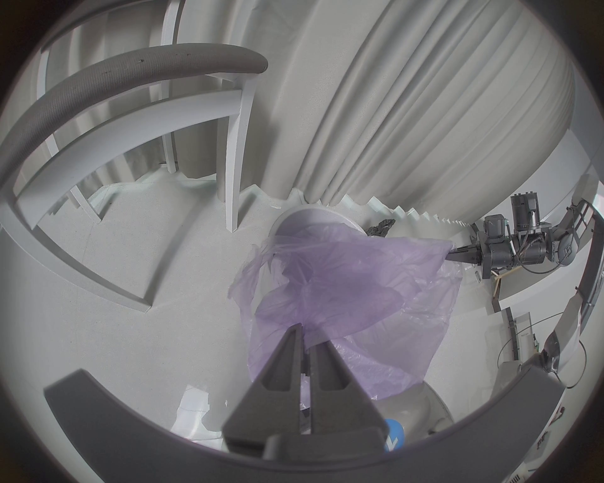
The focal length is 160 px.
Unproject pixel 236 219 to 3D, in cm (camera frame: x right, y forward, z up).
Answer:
(-18.9, 45.3, 6.4)

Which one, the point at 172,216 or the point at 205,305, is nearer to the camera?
the point at 205,305

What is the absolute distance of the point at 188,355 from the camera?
0.291 meters

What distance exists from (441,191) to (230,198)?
1.143 m

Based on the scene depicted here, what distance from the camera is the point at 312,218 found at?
1.141 feet

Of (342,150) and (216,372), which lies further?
(342,150)

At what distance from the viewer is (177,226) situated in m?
0.430

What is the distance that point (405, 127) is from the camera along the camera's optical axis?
455 millimetres

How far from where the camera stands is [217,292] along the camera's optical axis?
1.279ft

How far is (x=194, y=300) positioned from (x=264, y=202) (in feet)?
1.327

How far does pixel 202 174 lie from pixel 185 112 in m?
0.429

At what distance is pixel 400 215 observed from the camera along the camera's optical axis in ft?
3.179

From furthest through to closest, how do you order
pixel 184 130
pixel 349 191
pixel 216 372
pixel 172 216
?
pixel 349 191, pixel 172 216, pixel 184 130, pixel 216 372

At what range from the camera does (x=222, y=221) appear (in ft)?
1.608

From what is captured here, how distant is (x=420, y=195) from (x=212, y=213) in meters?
1.048

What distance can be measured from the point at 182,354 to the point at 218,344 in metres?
0.095

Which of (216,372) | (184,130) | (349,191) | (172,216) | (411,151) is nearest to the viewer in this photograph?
(216,372)

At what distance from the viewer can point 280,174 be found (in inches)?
20.40

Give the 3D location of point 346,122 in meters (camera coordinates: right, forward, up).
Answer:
(0.125, 0.386, 0.337)

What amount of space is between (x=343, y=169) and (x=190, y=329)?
631mm

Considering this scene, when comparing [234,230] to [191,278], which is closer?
[191,278]

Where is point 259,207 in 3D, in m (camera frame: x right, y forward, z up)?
(-0.152, 0.573, 0.126)

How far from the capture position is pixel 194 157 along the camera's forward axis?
434 mm
